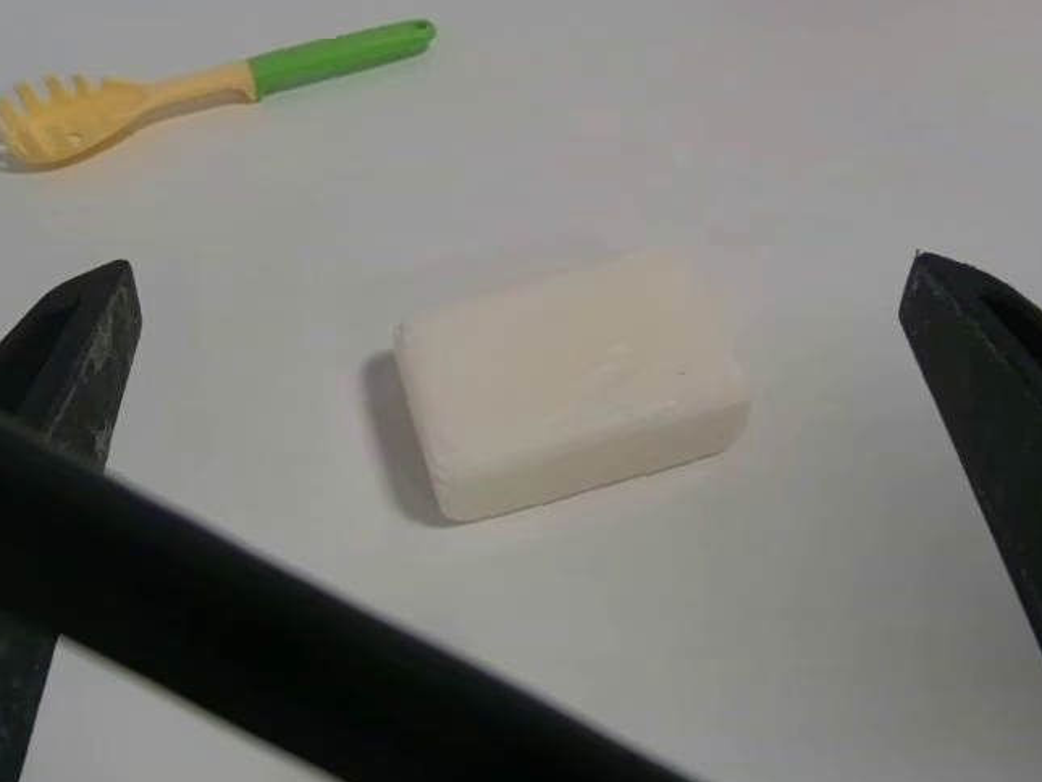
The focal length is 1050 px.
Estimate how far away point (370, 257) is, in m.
0.345
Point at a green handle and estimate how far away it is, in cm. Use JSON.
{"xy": [314, 62], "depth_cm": 40.9}
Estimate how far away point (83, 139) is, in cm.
39.4
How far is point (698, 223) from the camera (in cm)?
34.0
